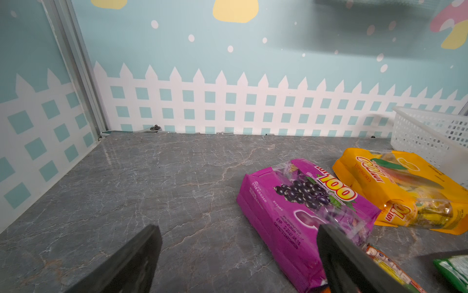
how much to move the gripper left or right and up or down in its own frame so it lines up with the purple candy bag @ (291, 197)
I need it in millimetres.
right: 76 mm; down: 77 mm
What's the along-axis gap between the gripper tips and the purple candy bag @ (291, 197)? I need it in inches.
roughly 4.2 in
